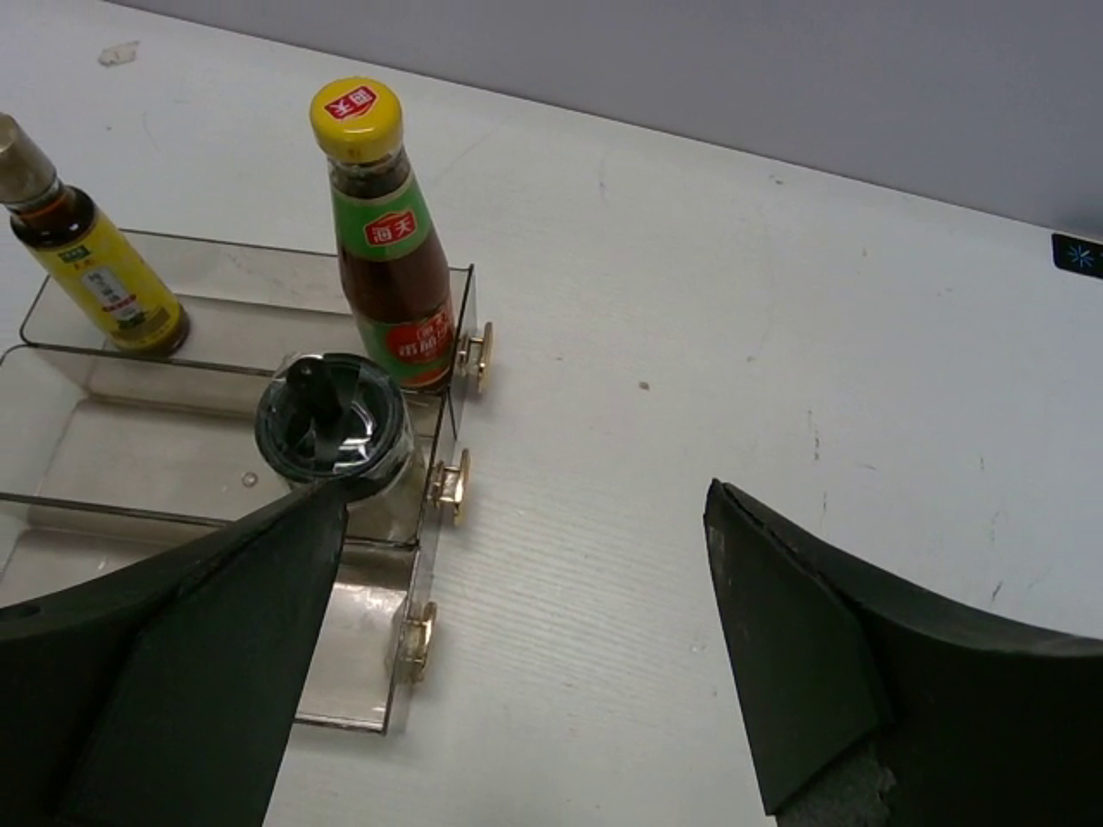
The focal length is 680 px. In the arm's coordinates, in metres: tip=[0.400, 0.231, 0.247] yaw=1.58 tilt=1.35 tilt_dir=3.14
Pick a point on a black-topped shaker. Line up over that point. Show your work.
Black-topped shaker: at (328, 428)
Where the gripper would land: (516, 650)
Offset right in the image ≈ -0.079 m
Offset up in the image ≈ 0.069 m
Image right, in the arm's axes = (cos(yaw), sin(yaw)) = (cos(1.58), sin(1.58)) = (-0.009, 1.000)
Image up, in the arm's axes = (-sin(yaw), cos(yaw)) = (-1.000, -0.009)
Move = offset right × image right + offset up × image up = -0.079 × (-0.009, 1.000) + 0.069 × (-1.000, -0.009) = (-0.068, -0.080) m
Target = tip + move = (0.400, 0.231) + (-0.068, -0.080) = (0.332, 0.151) m
Distance to move = √((-0.068)² + (-0.080)²) = 0.105 m
Already lined up (within 0.02 m)? 0.105 ≥ 0.02, so no
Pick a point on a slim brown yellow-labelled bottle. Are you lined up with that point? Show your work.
Slim brown yellow-labelled bottle: at (83, 259)
Where the gripper would land: (516, 650)
Offset right in the image ≈ -0.217 m
Offset up in the image ≈ 0.164 m
Image right, in the arm's axes = (cos(yaw), sin(yaw)) = (cos(1.58), sin(1.58)) = (-0.009, 1.000)
Image up, in the arm's axes = (-sin(yaw), cos(yaw)) = (-1.000, -0.009)
Move = offset right × image right + offset up × image up = -0.217 × (-0.009, 1.000) + 0.164 × (-1.000, -0.009) = (-0.162, -0.218) m
Target = tip + move = (0.400, 0.231) + (-0.162, -0.218) = (0.238, 0.013) m
Distance to move = √((-0.162)² + (-0.218)²) = 0.272 m
Lined up (within 0.02 m)? 0.272 ≥ 0.02, so no
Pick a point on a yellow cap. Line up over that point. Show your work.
Yellow cap: at (359, 123)
Where the gripper would land: (516, 650)
Offset right in the image ≈ -0.063 m
Offset up in the image ≈ 0.153 m
Image right, in the arm's axes = (cos(yaw), sin(yaw)) = (cos(1.58), sin(1.58)) = (-0.009, 1.000)
Image up, in the arm's axes = (-sin(yaw), cos(yaw)) = (-1.000, -0.009)
Move = offset right × image right + offset up × image up = -0.063 × (-0.009, 1.000) + 0.153 × (-1.000, -0.009) = (-0.152, -0.064) m
Target = tip + move = (0.400, 0.231) + (-0.152, -0.064) = (0.248, 0.167) m
Distance to move = √((-0.152)² + (-0.064)²) = 0.165 m
Already lined up (within 0.02 m)? 0.165 ≥ 0.02, so no
